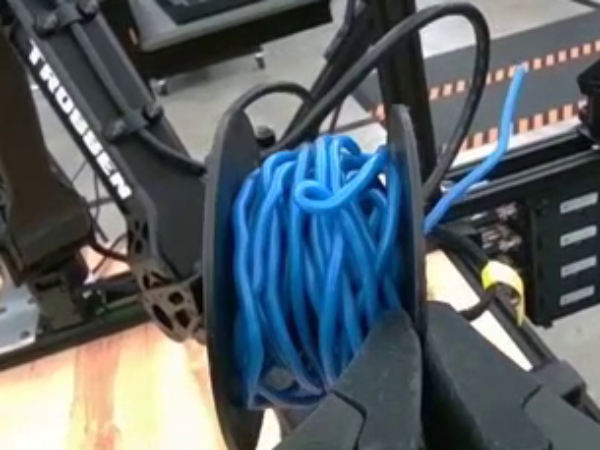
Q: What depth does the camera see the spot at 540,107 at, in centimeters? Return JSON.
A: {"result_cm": 239}
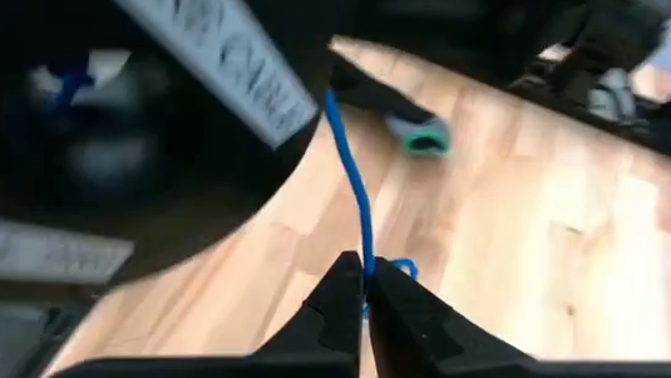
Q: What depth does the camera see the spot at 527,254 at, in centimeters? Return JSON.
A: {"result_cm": 42}
